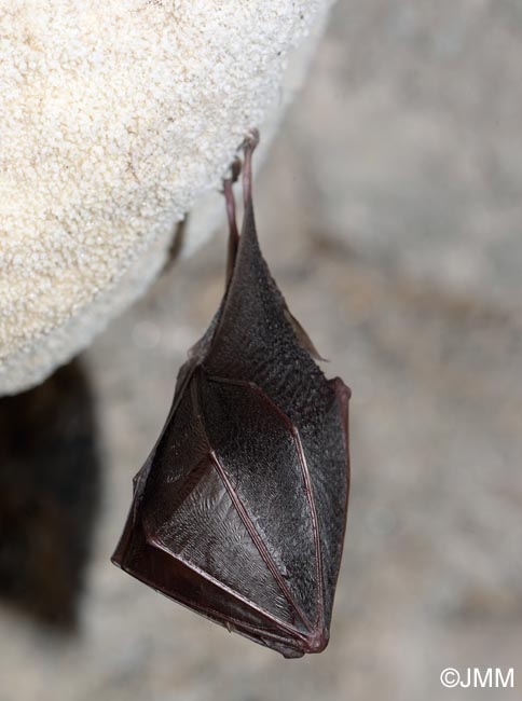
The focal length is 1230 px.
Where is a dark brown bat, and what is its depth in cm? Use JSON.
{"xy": [246, 470], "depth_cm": 17.4}
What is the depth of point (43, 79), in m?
0.154
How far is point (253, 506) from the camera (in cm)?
17.3
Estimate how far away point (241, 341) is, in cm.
18.3
